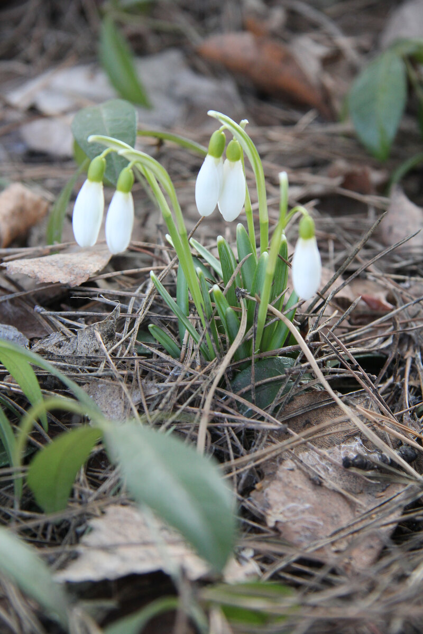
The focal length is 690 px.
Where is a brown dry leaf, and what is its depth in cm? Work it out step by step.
Position in the image: (325, 490)
Endpoints: (295, 399), (350, 567)
Apparent size = sqrt((350 - 295)^2 + (567 - 399)^2) = 177 px
Real size ≈ 4.8 cm
Depth = focal length * real size / apparent size = 690 * 4.8 / 177 = 18.7 cm
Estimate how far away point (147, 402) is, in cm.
20.6
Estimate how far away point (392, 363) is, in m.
0.24
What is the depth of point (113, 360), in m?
0.21
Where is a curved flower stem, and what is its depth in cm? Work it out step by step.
Position in the image: (255, 168)
Endpoints: (221, 113), (267, 248)
Apparent size = sqrt((267 - 221)^2 + (248 - 113)^2) = 143 px
Real size ≈ 3.9 cm
Depth = focal length * real size / apparent size = 690 * 3.9 / 143 = 18.8 cm
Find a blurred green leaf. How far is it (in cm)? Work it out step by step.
Position in the image: (176, 487)
Endpoints: (111, 425), (232, 547)
Apparent size = sqrt((232 - 111)^2 + (547 - 425)^2) = 172 px
Real size ≈ 3.7 cm
Depth = focal length * real size / apparent size = 690 * 3.7 / 172 = 14.8 cm
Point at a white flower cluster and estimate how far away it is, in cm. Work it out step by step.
Position in the image: (96, 210)
Endpoints: (104, 159), (110, 251)
Apparent size = sqrt((110 - 104)^2 + (251 - 159)^2) = 92 px
Real size ≈ 2.4 cm
Depth = focal length * real size / apparent size = 690 * 2.4 / 92 = 18.0 cm
